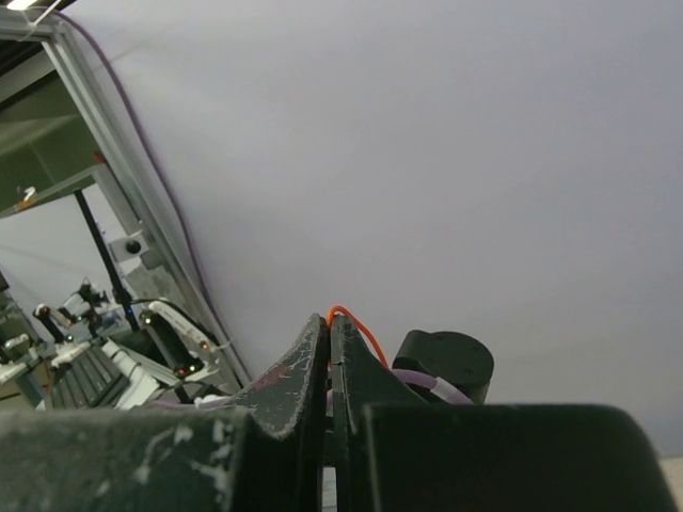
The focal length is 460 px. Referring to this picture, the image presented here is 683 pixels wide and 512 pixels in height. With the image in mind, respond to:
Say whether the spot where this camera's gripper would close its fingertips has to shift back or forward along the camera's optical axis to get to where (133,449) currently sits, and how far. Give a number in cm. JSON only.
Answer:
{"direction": "back", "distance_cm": 11.7}

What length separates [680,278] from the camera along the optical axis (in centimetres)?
61.4

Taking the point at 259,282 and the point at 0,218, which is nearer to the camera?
the point at 259,282

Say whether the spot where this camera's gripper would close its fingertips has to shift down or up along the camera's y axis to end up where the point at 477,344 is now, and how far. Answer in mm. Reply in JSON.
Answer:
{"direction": "down", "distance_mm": 46}

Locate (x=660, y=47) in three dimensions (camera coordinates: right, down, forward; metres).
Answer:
(0.367, -0.241, 0.523)

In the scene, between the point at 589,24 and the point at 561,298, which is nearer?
the point at 589,24

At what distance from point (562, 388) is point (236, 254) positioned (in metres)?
0.563

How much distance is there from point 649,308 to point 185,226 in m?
0.714

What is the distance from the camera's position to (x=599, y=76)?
0.548m

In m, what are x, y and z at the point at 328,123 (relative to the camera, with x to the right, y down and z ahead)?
(-0.019, -0.186, 0.646)

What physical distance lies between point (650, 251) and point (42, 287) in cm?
380.7

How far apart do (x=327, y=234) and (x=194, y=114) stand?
0.266 meters

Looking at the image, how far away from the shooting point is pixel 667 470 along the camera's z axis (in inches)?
25.52

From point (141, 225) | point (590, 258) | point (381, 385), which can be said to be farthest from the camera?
point (141, 225)

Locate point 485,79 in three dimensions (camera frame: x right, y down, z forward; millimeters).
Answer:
(181, -223, 579)

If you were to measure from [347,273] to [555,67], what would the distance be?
1.304 feet

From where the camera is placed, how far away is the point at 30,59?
3672 mm

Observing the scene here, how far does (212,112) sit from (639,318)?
0.684 metres

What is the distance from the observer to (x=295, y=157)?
2.219ft

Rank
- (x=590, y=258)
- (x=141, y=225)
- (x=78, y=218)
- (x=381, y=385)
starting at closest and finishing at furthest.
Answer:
(x=381, y=385), (x=590, y=258), (x=141, y=225), (x=78, y=218)

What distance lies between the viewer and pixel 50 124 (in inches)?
149.18

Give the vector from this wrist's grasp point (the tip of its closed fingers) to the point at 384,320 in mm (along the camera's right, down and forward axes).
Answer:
(72, 82, 594)

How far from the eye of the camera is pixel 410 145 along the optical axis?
631 mm

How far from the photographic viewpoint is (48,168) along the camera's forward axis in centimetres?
391.1

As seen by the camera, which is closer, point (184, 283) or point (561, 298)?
point (561, 298)

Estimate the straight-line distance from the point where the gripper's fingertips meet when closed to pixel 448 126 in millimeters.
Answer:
521

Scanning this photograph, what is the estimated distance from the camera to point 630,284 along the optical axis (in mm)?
632
